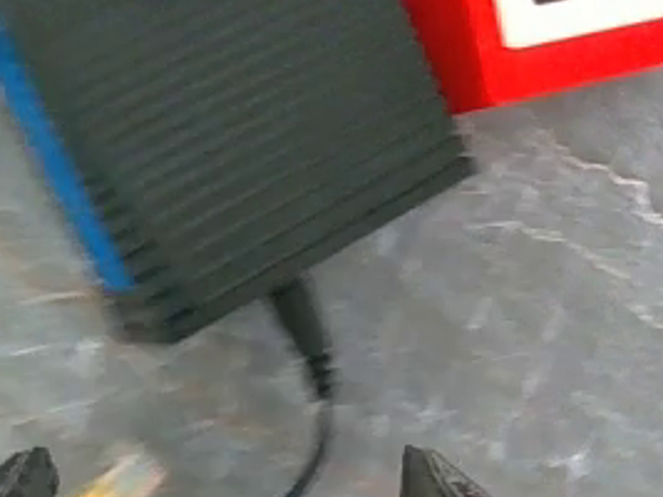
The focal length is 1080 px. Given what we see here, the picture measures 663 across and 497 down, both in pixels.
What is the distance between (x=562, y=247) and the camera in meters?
0.237

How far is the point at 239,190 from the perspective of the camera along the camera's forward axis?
0.586 ft

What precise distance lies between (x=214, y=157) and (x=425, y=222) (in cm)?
6.0

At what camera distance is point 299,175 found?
18.4cm

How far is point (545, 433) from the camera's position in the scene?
0.235 m

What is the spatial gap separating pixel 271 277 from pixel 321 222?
15mm

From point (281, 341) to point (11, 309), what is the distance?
2.06 inches

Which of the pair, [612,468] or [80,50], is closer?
[80,50]

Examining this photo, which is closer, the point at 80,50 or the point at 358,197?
the point at 80,50

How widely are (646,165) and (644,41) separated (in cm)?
4.8

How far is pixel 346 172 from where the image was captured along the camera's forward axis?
18.8 centimetres

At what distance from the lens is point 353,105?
18.9 cm

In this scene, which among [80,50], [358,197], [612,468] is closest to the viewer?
[80,50]

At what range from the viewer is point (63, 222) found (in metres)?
0.190

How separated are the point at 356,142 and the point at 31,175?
5.7cm

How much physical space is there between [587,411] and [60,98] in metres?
0.137

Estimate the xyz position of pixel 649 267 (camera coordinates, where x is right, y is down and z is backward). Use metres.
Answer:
(0.070, 0.005, -0.247)

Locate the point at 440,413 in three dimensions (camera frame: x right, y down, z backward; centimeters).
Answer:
(2.2, 3.5, -22.3)

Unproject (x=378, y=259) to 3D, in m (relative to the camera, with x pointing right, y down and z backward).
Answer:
(0.009, 0.003, -0.217)

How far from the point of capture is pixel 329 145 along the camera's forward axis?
0.186m

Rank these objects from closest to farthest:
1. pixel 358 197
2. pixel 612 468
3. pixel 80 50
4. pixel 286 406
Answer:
pixel 80 50 → pixel 358 197 → pixel 286 406 → pixel 612 468

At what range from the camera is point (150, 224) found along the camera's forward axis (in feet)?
0.560
